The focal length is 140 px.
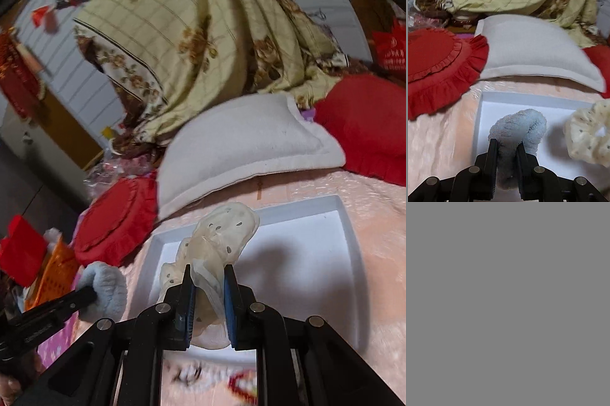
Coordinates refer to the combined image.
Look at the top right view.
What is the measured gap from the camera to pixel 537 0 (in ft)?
1.819

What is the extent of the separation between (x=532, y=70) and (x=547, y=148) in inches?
7.27

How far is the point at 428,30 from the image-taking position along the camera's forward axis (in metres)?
0.332

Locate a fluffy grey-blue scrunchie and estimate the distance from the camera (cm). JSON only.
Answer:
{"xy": [520, 128], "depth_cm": 11.2}

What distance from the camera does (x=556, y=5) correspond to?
64.4cm

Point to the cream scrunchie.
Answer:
(599, 132)

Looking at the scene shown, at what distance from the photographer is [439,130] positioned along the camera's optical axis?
246 millimetres

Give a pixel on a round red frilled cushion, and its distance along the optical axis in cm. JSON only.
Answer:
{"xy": [421, 69], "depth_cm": 23.9}

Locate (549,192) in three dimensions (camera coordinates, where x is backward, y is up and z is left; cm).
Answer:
(-5.3, -4.3, -2.0)

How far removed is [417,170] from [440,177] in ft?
0.168

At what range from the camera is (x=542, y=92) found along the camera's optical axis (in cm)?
35.6

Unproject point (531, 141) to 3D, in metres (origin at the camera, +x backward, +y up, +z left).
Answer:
(-0.124, -0.038, -0.021)

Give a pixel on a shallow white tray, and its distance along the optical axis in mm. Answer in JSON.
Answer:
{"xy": [518, 99], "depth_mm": 309}

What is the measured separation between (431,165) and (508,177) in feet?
0.571

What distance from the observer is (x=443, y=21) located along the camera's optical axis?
1.909 ft

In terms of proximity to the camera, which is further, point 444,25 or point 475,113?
point 444,25

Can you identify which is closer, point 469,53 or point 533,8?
point 469,53

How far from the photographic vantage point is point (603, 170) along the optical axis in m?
0.241

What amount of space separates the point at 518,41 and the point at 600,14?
1.059 m

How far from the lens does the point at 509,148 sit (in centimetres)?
10.5

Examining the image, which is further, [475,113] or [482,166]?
[475,113]

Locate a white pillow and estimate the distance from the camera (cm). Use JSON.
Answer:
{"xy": [529, 51], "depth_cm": 32.6}
